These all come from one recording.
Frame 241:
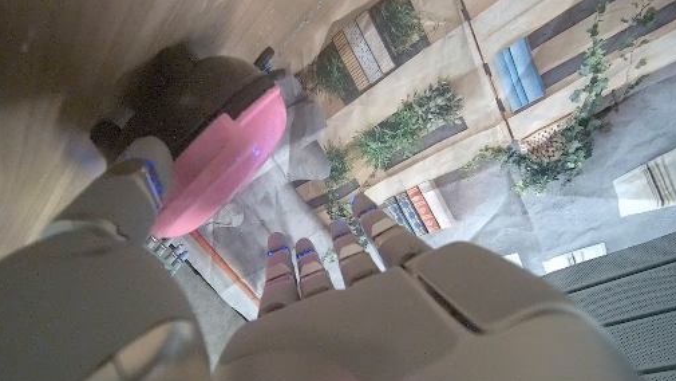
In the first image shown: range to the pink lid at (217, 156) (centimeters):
13.0
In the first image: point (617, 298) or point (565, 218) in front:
point (565, 218)
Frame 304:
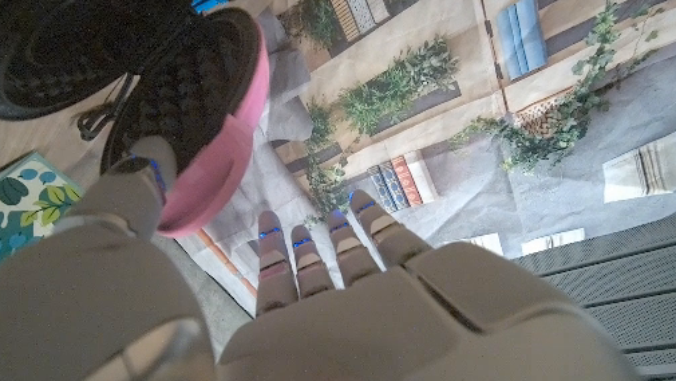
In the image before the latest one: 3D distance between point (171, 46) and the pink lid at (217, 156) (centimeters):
6.7
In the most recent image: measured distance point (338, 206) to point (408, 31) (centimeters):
42.0
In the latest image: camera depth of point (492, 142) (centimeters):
70.4
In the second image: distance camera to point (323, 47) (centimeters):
65.8
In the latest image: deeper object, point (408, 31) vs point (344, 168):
point (344, 168)
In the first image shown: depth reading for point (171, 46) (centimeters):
15.3
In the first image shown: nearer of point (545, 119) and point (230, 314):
point (545, 119)
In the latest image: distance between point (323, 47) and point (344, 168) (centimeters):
26.6
